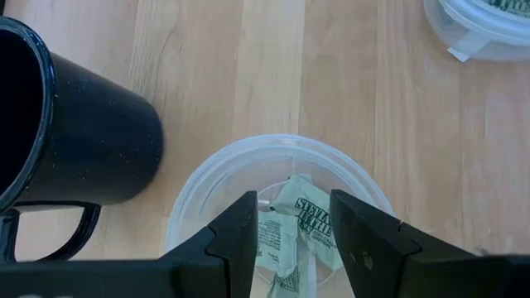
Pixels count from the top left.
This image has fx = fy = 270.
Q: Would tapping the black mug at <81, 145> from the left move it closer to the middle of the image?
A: Yes.
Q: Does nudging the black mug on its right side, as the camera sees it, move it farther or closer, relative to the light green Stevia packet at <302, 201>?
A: Farther.
